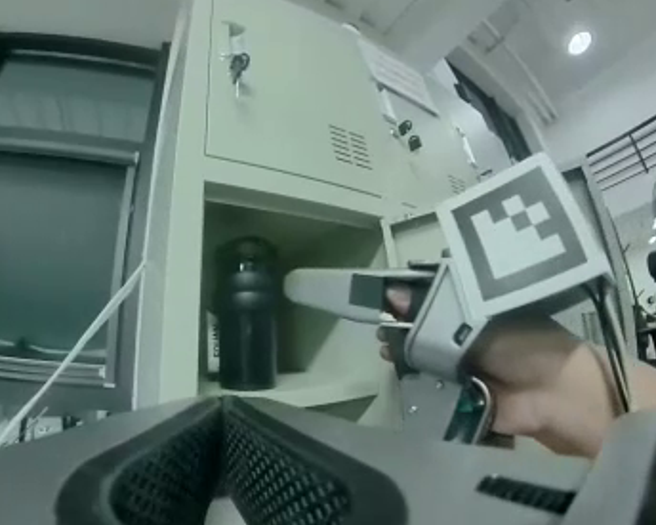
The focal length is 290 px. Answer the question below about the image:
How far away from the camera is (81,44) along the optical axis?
34.96 inches

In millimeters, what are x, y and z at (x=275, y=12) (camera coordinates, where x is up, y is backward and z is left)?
(484, -456, 63)

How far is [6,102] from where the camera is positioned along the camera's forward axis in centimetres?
69.9

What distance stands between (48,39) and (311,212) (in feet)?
5.744

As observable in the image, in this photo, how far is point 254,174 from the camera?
0.306 metres

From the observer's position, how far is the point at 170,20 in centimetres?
101.0

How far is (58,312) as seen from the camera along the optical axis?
0.741 metres

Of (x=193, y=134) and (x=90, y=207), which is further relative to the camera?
(x=90, y=207)

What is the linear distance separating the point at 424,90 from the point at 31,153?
134.2 centimetres

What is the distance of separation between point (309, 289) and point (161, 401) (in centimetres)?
14.8

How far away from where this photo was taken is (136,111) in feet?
3.674

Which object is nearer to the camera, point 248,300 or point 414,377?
point 414,377

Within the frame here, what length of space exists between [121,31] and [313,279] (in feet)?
5.554

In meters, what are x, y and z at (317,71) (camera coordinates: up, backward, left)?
(0.322, -0.450, -0.001)

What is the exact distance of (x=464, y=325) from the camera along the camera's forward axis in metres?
0.149

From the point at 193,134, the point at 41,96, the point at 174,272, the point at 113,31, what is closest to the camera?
the point at 174,272

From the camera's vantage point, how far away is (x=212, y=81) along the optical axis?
0.309 m

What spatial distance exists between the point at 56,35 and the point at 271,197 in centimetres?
170.2

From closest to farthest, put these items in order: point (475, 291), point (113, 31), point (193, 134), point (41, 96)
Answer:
1. point (475, 291)
2. point (193, 134)
3. point (41, 96)
4. point (113, 31)

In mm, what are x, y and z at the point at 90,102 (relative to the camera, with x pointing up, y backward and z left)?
(828, -977, 1101)

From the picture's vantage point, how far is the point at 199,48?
31.3 centimetres

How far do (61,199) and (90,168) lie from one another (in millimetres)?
173
